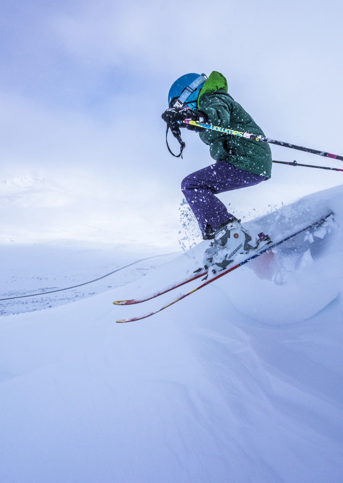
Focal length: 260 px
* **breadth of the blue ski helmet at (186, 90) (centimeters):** 18.6
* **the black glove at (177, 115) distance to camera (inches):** 47.6
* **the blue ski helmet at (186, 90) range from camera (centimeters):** 139.1
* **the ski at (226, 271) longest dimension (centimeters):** 126.7
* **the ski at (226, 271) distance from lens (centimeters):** 136.8
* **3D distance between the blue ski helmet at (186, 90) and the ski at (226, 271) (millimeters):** 991
